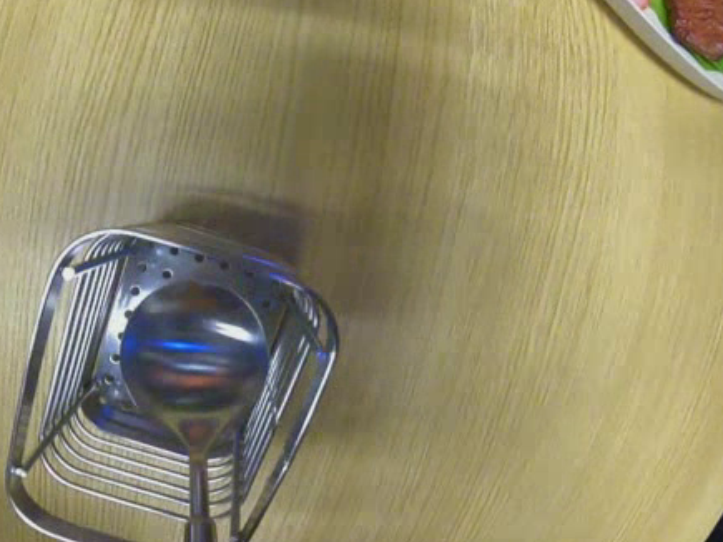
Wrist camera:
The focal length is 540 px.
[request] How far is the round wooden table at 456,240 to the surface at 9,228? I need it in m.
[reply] ~0.198 m
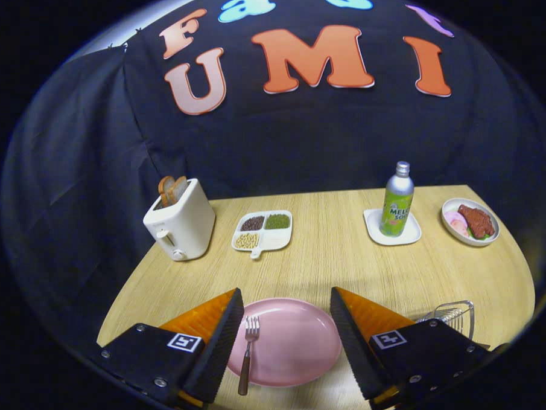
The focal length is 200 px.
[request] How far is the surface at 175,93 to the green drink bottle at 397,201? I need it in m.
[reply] ~0.861 m
